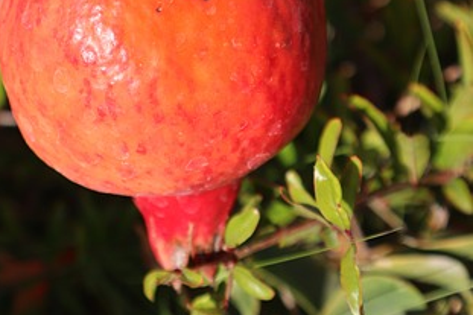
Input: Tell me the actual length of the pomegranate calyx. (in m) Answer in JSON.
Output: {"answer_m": 0.025}
